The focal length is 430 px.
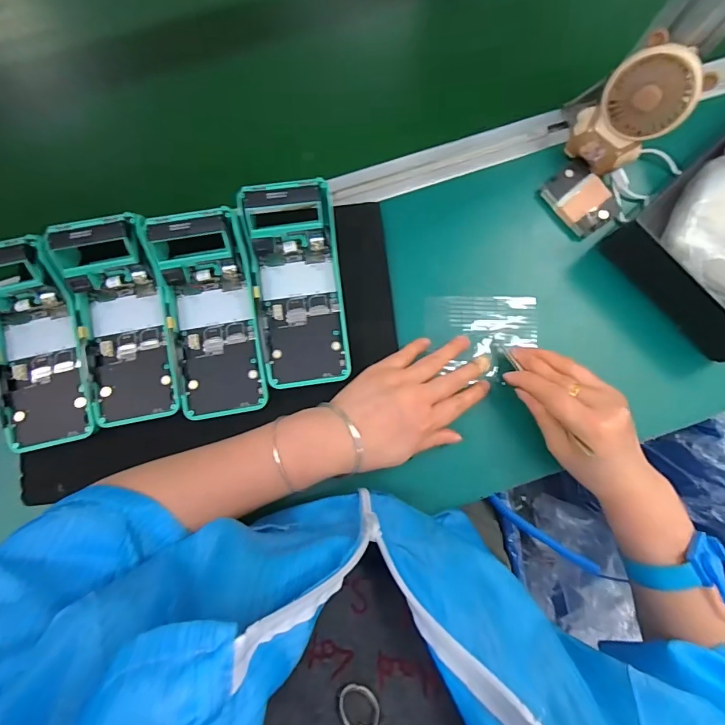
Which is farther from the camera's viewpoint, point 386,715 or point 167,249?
point 167,249

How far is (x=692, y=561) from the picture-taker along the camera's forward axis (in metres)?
0.329

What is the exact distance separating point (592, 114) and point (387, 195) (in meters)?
0.197

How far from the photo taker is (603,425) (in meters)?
0.334

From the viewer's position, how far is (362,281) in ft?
1.357

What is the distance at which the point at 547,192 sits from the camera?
436 millimetres

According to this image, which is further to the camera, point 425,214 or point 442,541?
point 425,214

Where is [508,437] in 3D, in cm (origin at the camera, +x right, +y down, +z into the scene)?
(13.2, 6.7, 39.9)

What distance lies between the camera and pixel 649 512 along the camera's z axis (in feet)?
1.119

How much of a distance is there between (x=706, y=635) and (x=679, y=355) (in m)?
0.240

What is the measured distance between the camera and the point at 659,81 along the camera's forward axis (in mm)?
364

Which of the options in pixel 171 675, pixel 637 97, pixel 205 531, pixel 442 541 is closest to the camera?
pixel 171 675

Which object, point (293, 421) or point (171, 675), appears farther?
point (293, 421)

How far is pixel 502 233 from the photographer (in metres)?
0.444

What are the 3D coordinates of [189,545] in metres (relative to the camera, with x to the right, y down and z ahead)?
(-0.113, 0.118, 0.277)

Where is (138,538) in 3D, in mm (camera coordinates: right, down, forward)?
(-154, 121, 291)

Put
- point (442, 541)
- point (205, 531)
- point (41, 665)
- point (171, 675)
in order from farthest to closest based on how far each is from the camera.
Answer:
point (442, 541) > point (205, 531) > point (41, 665) > point (171, 675)

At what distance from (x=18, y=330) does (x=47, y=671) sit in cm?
31.8

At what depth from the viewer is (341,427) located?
0.347 metres

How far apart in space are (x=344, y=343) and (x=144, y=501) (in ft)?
0.655

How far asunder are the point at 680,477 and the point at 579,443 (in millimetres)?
349

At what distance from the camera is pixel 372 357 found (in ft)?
1.297

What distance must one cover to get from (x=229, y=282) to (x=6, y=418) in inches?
9.11
